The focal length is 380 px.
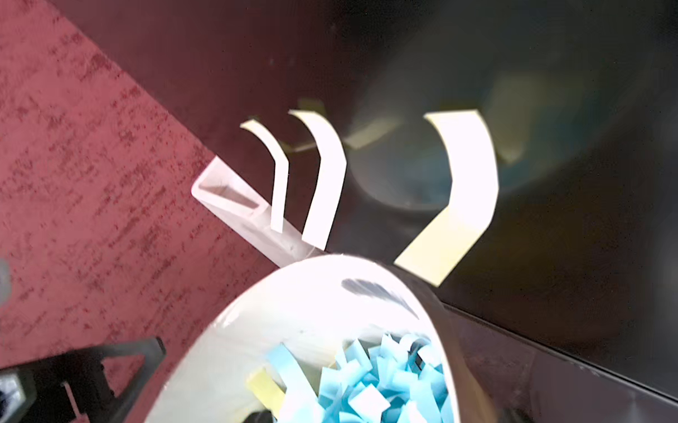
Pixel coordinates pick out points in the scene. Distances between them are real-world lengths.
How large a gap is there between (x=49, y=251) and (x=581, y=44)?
2.292 feet

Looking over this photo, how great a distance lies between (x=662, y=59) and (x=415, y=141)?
0.086 meters

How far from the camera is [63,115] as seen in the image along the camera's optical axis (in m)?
0.579

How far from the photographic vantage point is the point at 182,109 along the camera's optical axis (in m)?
0.315

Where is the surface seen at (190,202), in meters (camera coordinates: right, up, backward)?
(-0.255, 0.014, -0.692)

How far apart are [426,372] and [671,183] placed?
0.751 ft

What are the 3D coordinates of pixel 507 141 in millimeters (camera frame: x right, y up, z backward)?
(56, 22, -119)

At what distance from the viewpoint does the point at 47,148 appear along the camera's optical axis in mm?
574

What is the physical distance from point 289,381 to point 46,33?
1.785 feet

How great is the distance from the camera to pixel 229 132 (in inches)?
11.23

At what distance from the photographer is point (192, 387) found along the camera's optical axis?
329mm

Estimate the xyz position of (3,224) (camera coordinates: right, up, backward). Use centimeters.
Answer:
(-44.7, -1.8, -56.0)

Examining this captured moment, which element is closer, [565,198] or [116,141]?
[565,198]

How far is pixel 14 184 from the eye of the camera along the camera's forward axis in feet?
1.837

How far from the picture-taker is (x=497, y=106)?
0.111m

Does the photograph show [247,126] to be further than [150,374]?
No

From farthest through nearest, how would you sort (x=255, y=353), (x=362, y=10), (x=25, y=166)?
(x=25, y=166)
(x=255, y=353)
(x=362, y=10)

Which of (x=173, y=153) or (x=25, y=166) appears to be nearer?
(x=25, y=166)

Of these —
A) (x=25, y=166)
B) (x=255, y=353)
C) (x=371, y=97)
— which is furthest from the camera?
(x=25, y=166)

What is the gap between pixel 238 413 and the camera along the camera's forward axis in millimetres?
355

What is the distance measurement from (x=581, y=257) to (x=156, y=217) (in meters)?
0.655

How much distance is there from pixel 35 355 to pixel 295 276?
1.677ft

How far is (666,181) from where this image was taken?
94mm
